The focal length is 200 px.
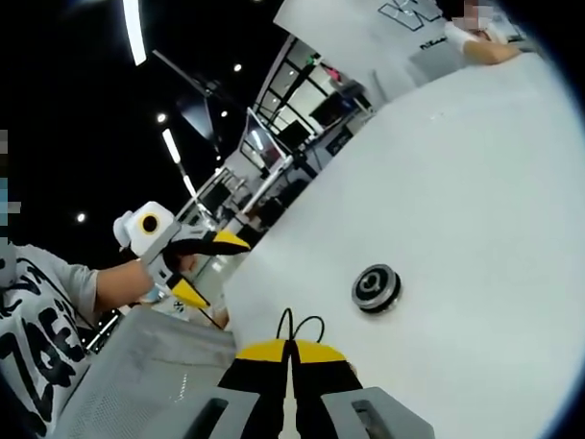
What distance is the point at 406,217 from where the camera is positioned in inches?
8.02

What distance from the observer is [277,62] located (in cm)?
260.0

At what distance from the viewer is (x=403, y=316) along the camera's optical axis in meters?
0.124

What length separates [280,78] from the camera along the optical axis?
2922 mm

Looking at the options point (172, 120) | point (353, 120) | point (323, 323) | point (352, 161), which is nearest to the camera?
point (323, 323)

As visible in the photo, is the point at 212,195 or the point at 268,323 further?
the point at 212,195

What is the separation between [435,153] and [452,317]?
0.252 m

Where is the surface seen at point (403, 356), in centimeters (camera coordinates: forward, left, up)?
(9.8, -7.6, -9.0)

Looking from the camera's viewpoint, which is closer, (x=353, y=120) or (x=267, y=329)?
(x=267, y=329)

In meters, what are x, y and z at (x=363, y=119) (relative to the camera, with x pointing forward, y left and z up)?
(1.823, -0.724, 1.040)

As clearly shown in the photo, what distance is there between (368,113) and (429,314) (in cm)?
219.0

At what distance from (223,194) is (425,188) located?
3171 mm

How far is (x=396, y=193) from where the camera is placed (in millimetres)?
254

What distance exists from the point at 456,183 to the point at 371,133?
52.1 centimetres

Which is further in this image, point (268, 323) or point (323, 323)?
point (268, 323)

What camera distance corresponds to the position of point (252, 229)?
11.016 ft

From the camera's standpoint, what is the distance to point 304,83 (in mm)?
2768

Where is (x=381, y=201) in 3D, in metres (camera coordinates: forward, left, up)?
(0.270, -0.127, 0.028)

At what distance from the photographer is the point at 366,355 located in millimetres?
120

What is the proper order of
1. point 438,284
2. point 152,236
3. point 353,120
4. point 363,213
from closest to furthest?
point 438,284
point 152,236
point 363,213
point 353,120

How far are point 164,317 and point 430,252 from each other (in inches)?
14.84

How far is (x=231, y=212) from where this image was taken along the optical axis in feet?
11.068

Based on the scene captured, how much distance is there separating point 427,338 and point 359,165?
41.6 centimetres
